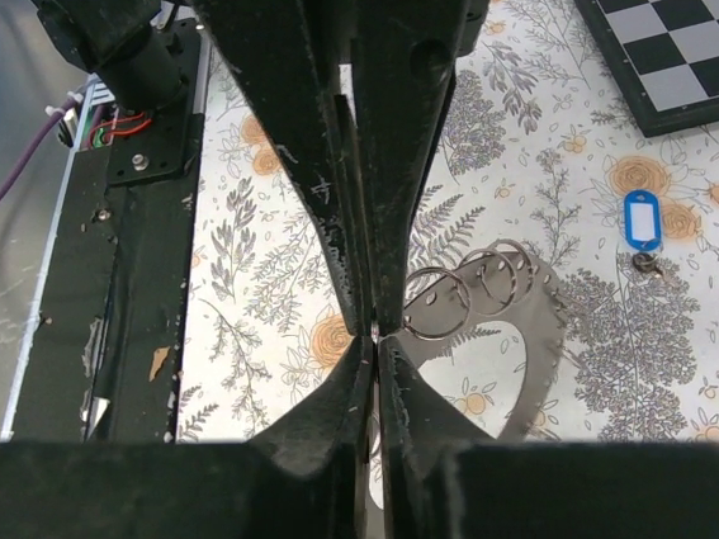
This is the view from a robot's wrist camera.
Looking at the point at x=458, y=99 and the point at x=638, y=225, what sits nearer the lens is the point at x=638, y=225.
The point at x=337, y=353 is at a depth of 366 mm.
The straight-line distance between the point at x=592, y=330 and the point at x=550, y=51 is 248 mm.
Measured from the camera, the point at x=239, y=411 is 361 mm away.
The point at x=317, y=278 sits 396 mm from the camera.
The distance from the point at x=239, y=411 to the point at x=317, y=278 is 106 mm.
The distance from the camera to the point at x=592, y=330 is 336 mm.
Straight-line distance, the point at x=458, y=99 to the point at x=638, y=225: 176 mm.
